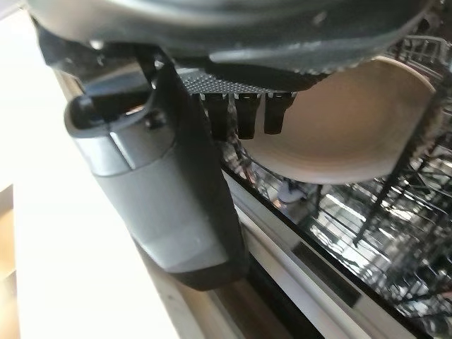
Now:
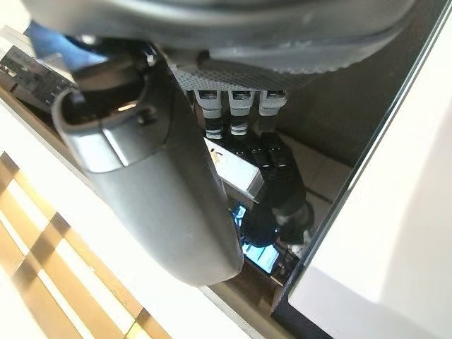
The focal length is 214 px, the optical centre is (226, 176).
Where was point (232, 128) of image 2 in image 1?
moved
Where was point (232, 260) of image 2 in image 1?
on the gripper
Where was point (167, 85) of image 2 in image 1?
on the gripper
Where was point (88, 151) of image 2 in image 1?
on the gripper
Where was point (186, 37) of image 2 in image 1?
on the gripper
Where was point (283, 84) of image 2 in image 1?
on the gripper
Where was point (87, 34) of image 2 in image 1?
on the gripper
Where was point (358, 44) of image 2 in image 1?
on the gripper
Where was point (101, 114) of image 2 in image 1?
on the gripper
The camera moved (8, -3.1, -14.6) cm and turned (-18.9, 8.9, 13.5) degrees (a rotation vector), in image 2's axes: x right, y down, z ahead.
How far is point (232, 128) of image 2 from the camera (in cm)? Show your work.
Match in image 1: it moved, so can't triangulate
Estimated depth ≈ 17.7 cm
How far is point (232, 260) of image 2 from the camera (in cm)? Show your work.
Match in image 1: it moves with the camera, so can't triangulate
Estimated depth ≈ 9.4 cm
